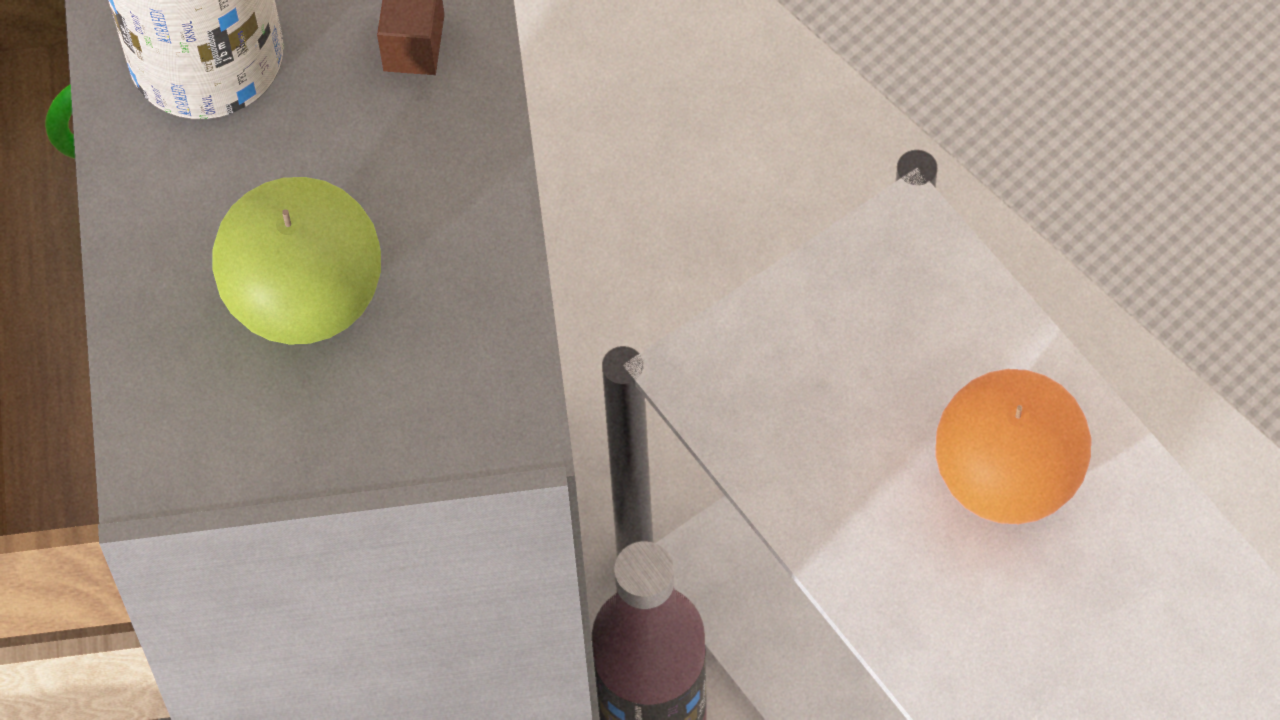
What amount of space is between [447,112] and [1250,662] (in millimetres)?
517

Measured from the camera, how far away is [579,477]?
210.2cm

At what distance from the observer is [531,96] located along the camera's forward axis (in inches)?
87.14

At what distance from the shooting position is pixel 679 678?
189.8cm

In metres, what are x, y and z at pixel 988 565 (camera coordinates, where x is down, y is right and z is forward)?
(0.102, 0.173, 1.789)

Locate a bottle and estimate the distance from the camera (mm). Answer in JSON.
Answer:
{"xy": [649, 643], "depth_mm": 1872}

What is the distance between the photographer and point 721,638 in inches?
80.65

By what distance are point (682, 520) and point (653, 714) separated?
18.5 cm

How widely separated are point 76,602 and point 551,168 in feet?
2.382

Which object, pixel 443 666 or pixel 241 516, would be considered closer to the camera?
pixel 241 516

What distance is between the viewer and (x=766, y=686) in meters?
2.035

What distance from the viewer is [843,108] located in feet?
7.232

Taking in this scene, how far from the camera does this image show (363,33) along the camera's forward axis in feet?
5.041

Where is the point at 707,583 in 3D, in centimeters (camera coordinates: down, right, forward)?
(12.8, 3.9, 206.3)

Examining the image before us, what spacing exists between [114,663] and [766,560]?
1.861ft

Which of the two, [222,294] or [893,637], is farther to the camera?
[893,637]

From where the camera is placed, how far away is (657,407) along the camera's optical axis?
1.831 metres

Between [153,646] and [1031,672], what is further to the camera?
[1031,672]
